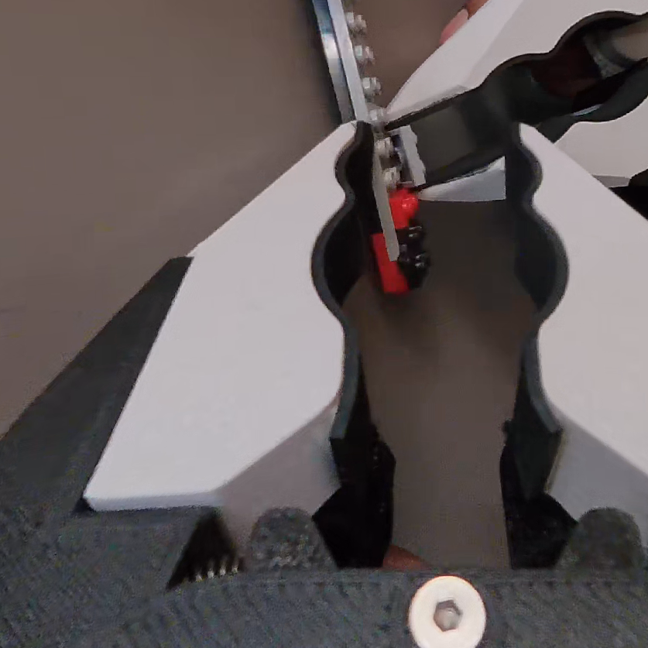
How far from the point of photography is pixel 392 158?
0.16 m

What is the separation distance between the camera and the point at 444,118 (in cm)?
19.8

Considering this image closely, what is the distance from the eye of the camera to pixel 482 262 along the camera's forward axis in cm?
22.0

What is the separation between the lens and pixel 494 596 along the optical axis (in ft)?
0.18

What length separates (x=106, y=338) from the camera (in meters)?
0.09

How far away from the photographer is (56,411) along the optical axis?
0.08 metres

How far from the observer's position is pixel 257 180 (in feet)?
0.46

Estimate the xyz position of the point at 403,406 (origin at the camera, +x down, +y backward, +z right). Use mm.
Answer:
(20, -183, 25)

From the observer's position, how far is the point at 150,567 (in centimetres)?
6.7

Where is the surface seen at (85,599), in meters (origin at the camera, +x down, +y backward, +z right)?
(0.022, -0.067, -0.019)

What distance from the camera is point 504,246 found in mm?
234
